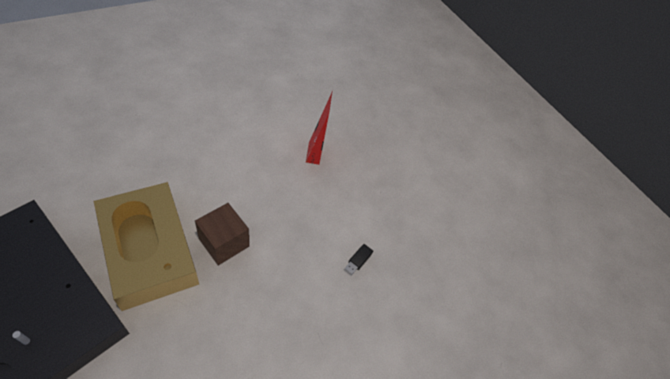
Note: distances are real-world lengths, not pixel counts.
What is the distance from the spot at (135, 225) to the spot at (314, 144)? 9.8 in
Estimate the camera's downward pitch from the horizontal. 54°
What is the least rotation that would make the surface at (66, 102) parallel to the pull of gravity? 90°
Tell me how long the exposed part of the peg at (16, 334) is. 0.9 in
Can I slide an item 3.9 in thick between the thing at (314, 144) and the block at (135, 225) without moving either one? yes
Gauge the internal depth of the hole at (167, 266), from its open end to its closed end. 0.2 in
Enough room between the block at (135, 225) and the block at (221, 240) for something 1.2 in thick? no
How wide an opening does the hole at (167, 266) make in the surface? 0.3 in
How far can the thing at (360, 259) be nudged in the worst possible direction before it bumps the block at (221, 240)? 4.8 in
